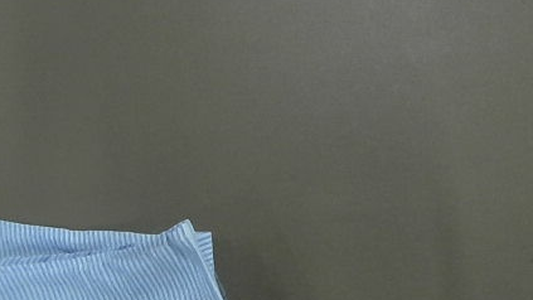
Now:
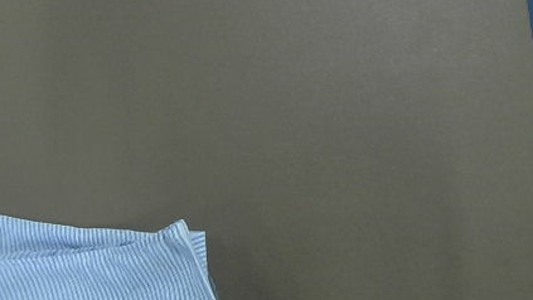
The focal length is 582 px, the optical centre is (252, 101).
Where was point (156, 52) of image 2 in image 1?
[154, 40]
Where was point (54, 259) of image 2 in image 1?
[48, 264]
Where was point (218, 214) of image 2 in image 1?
[225, 213]
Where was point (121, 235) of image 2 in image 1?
[120, 237]
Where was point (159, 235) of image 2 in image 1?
[162, 236]
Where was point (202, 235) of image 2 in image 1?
[208, 235]
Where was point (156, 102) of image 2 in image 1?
[155, 94]
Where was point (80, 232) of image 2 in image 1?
[75, 235]
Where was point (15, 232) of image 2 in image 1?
[4, 236]
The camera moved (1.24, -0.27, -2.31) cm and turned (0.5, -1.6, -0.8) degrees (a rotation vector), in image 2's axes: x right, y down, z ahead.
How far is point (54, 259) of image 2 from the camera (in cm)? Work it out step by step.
Same point in image 1: (48, 264)
Lens distortion: small
Corrected for the turn = (48, 264) rotated by (-0.5, 1.6, 0.8) degrees = (63, 265)
Disparity in x = 63 − 54 = 9 px, too small to triangulate
Depth by eye ≈ 31.8 cm
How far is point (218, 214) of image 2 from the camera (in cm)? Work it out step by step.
Same point in image 1: (225, 213)
Lens distortion: small
Corrected for the turn = (225, 213) rotated by (-0.5, 1.6, 0.8) degrees = (240, 218)
Disparity in x = 240 − 218 = 22 px
Pixels from centre = 240 − 252 = -12 px
Depth = (focal length × move right − pixels from centre × move ahead) / disparity = (582 × 1.24 − (-12) × (-2.31)) / 22 = (721.68 − 27.72) / 22 = 693.96 / 22 = 31.5 cm
